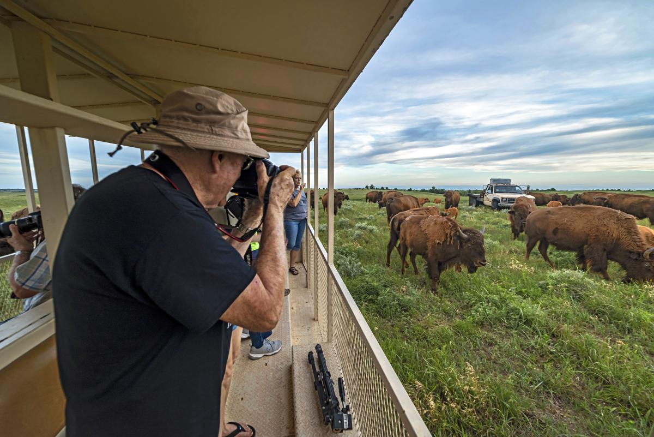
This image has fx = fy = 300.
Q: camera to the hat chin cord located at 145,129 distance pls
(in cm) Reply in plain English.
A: From where the picture was taken, the hat chin cord located at 145,129 is about 71.2 cm away.
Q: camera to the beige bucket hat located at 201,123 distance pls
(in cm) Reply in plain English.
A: From where the picture was taken, the beige bucket hat located at 201,123 is about 72.0 cm away.
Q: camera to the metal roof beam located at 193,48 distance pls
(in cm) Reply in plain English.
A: From where the picture was taken, the metal roof beam located at 193,48 is about 120.5 cm away.
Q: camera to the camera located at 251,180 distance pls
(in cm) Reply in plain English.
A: From where the picture was taken, the camera located at 251,180 is about 94.6 cm away.
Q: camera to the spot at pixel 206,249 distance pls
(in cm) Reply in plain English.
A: From where the picture was taken, the spot at pixel 206,249 is about 58.9 cm away.
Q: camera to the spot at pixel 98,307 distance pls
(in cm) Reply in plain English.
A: From where the picture was taken, the spot at pixel 98,307 is about 59.4 cm away.
